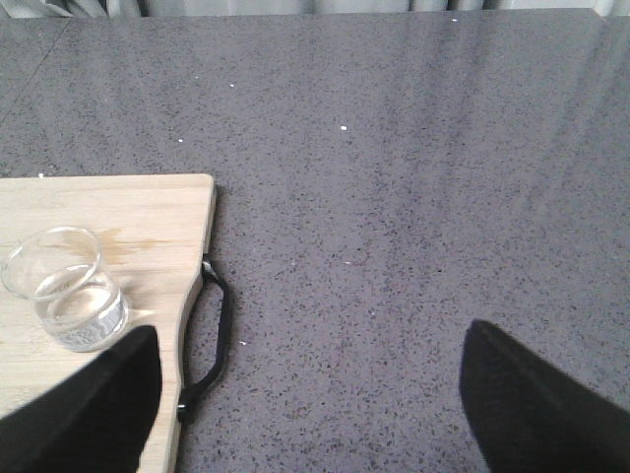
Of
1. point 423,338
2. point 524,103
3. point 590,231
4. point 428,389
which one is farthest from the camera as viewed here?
point 524,103

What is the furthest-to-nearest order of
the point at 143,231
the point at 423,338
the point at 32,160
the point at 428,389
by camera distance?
the point at 32,160, the point at 143,231, the point at 423,338, the point at 428,389

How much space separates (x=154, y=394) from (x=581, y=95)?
526mm

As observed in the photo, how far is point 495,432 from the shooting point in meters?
0.101

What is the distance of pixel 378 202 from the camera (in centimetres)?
39.6

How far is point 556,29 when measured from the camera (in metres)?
0.599

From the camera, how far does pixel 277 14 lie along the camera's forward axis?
631mm

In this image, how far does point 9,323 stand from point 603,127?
1.684ft

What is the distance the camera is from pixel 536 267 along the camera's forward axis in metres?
0.350

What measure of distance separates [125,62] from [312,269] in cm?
36.1

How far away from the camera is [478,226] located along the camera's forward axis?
37.8cm

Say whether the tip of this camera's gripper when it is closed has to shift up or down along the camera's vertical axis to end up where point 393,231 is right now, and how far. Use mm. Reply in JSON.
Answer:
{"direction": "up", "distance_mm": 28}

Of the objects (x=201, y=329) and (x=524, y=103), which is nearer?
(x=201, y=329)

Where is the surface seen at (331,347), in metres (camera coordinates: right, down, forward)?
(0.008, 0.077, 0.307)

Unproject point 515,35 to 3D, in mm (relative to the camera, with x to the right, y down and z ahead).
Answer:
(237, -229, 587)

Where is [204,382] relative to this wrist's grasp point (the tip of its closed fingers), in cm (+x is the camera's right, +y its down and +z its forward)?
(-6.6, 5.8, 16.0)

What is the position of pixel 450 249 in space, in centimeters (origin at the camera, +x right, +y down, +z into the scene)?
(9.9, 1.8, 36.2)

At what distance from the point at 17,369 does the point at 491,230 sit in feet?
1.086

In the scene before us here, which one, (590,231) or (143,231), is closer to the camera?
(143,231)

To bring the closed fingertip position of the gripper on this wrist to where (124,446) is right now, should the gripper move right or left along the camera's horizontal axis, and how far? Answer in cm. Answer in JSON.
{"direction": "left", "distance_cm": 3.9}

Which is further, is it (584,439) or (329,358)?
(329,358)

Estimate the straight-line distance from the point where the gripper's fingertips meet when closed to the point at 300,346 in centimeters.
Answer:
19.6

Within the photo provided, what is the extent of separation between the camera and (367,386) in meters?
0.290

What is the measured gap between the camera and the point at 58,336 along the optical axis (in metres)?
0.274

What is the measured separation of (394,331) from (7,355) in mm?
234

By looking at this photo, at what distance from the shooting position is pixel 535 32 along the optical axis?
1.946 ft

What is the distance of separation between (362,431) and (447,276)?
12.7 cm
